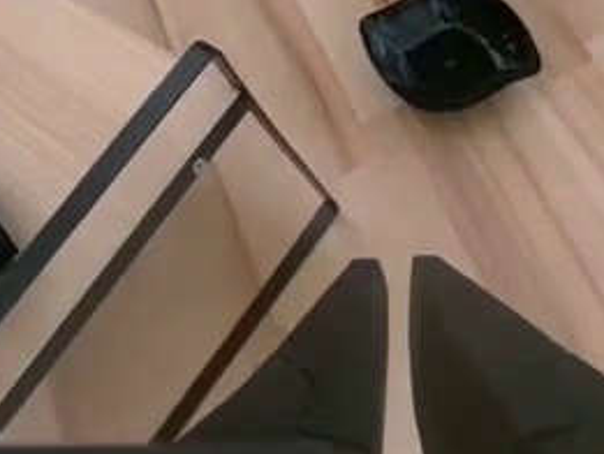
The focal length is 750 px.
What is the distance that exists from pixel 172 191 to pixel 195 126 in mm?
28

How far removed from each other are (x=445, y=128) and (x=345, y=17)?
4.26 inches

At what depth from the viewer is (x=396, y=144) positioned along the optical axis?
17.42 inches

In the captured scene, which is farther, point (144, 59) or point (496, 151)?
point (496, 151)

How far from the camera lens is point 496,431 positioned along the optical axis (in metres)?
0.071

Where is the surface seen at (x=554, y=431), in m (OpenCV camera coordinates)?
(0.020, 0.016, 0.061)

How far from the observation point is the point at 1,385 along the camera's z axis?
0.958 feet

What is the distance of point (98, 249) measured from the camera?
0.301 metres

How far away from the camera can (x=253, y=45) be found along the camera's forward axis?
0.499 m

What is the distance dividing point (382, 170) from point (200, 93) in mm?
167

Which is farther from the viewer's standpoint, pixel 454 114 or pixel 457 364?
pixel 454 114

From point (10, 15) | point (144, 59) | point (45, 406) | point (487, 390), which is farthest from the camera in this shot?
point (45, 406)

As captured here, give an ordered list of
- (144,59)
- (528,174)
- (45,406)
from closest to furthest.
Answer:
1. (144,59)
2. (528,174)
3. (45,406)

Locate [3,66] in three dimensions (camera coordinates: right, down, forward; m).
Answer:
(-0.139, -0.076, 0.349)

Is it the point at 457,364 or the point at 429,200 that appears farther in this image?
the point at 429,200

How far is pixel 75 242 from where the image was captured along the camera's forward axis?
303 mm

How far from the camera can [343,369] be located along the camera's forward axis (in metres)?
0.071

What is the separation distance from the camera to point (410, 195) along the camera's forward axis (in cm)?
42.9

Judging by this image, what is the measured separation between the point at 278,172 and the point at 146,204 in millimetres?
164

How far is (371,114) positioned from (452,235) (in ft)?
0.304

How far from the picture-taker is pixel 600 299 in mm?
380

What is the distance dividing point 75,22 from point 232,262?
0.545 feet

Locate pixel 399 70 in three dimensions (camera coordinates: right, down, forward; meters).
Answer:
(0.057, -0.091, 0.426)
